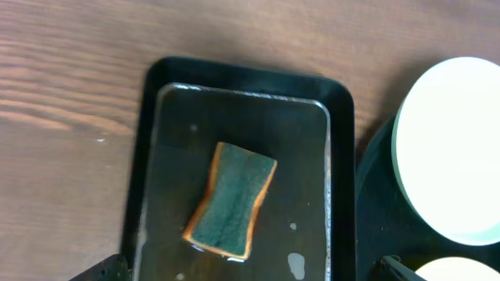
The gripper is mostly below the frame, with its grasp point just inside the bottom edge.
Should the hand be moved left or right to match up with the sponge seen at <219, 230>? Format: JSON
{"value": "left"}
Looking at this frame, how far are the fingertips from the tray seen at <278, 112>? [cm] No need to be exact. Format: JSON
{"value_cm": 23}
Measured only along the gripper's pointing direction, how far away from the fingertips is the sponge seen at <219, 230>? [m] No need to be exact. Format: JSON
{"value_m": 0.13}
